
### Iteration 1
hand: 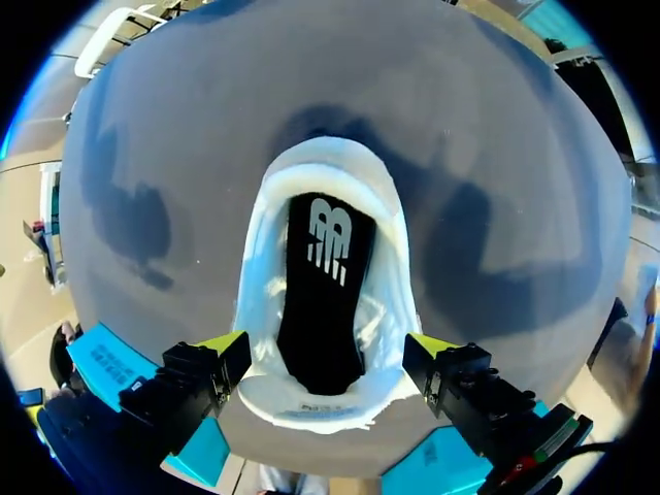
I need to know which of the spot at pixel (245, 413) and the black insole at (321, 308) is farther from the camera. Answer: The spot at pixel (245, 413) is further away.
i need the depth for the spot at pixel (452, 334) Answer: Around 20 cm.
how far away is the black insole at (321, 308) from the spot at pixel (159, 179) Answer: That's roughly 24 cm.

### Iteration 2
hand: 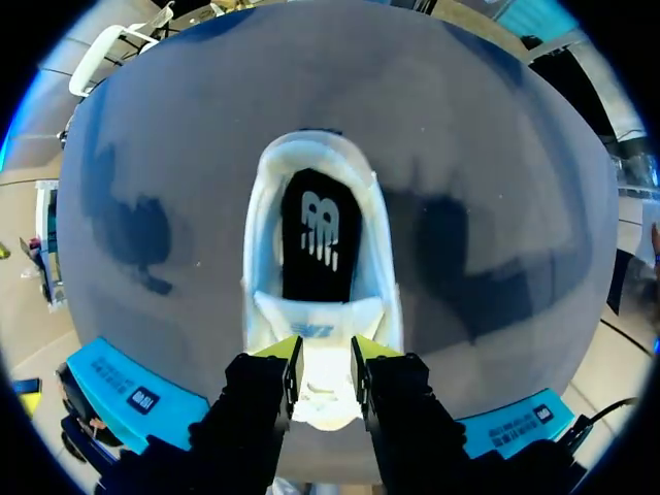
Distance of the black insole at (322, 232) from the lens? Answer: The camera is 16 cm from the black insole at (322, 232).
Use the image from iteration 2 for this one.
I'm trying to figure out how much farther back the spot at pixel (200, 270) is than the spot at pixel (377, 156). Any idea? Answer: It's 3 cm farther away.
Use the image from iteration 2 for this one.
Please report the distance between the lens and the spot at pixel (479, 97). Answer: About 16 cm.
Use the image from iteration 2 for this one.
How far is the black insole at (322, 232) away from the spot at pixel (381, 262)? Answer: Around 6 cm.
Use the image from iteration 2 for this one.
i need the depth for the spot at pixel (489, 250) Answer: Looks like 20 cm.
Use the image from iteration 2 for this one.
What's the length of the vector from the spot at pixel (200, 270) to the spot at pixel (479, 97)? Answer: Somewhere around 40 cm.
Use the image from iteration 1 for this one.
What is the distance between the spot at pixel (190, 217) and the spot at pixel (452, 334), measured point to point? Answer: Estimated: 32 cm.
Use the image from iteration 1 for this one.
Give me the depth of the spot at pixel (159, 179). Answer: Its depth is about 19 cm.
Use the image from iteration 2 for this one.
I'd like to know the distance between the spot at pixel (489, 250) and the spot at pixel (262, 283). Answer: Approximately 23 cm.
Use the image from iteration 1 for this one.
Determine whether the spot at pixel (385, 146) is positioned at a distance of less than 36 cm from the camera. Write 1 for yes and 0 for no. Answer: 1
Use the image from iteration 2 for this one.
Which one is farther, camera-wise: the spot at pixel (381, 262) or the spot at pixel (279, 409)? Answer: the spot at pixel (381, 262)
